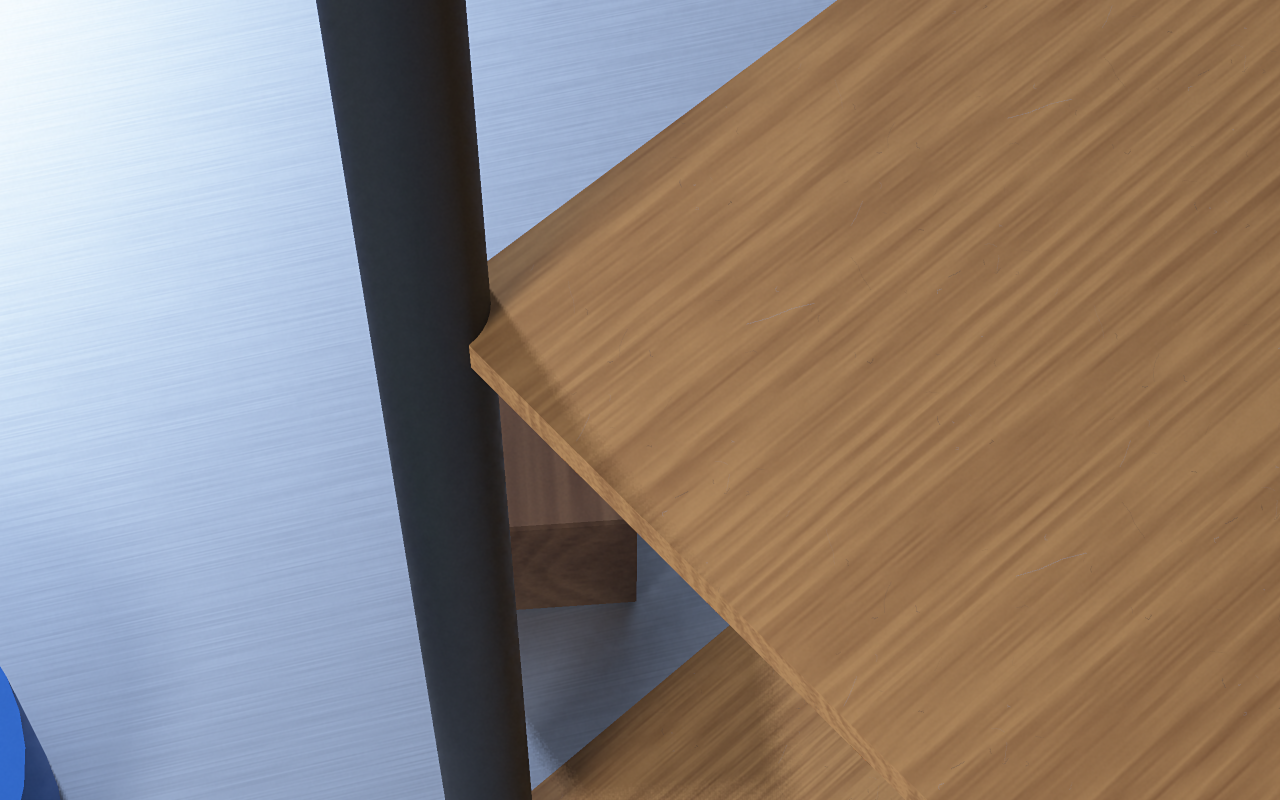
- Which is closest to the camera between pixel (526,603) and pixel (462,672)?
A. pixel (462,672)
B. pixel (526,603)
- A
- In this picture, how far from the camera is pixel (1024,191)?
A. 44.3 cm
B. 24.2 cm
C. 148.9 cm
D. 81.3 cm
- A
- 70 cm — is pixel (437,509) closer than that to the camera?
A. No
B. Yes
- B
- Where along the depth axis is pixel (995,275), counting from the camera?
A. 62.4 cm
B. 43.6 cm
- B
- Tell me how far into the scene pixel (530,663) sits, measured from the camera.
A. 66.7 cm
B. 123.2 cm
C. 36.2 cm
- A
